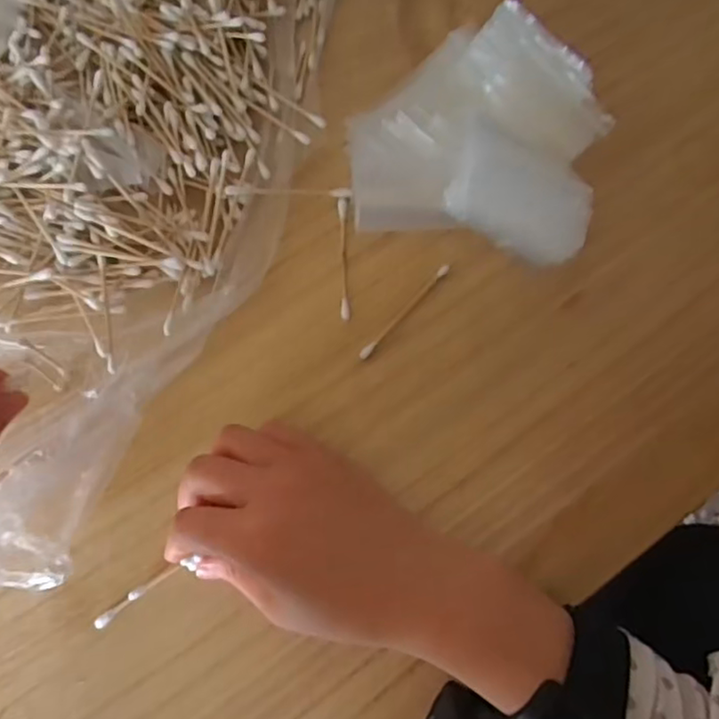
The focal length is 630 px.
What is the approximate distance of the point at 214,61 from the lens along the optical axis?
373 mm

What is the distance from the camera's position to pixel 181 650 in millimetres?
315

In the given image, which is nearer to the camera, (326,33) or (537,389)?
(537,389)

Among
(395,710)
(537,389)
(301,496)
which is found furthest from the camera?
(537,389)

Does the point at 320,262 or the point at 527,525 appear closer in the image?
the point at 527,525

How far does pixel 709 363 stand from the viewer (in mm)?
346

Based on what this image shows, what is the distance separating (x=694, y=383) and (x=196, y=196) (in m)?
0.299

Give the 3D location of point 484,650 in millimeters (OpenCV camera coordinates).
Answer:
(50, 117, 252)

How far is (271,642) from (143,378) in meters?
0.151

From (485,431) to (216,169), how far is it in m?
0.208

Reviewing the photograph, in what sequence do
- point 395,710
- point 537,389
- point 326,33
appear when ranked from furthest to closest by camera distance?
point 326,33, point 537,389, point 395,710

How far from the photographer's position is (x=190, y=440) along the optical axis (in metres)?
0.337

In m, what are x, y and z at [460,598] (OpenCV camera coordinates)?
(0.042, 0.098, 0.258)

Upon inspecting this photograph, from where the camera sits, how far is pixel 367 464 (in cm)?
33.1

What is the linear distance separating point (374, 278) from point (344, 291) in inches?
0.73

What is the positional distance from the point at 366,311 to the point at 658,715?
0.226m

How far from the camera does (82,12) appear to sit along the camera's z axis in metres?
0.384

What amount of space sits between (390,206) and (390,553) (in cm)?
19.6

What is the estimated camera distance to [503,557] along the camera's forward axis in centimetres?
31.8

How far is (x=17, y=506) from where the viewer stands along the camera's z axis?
1.001ft

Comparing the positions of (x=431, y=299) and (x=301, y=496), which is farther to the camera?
(x=431, y=299)

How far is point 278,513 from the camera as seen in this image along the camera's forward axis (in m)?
0.259

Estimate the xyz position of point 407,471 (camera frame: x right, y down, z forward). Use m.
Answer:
(0.025, 0.059, 0.330)
